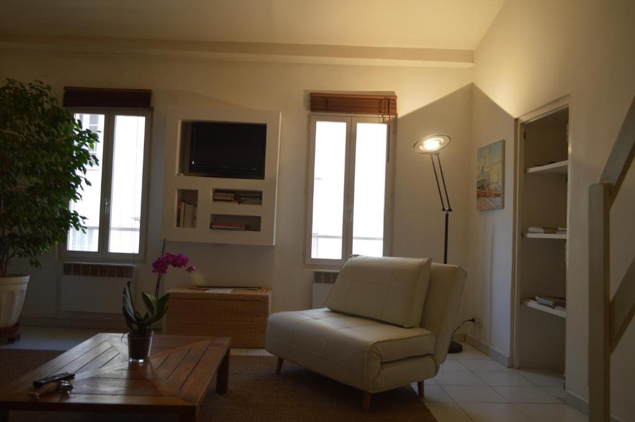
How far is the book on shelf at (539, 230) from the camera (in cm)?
349.4
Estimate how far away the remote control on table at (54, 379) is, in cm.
191.7
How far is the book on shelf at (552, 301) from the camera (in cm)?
340.3
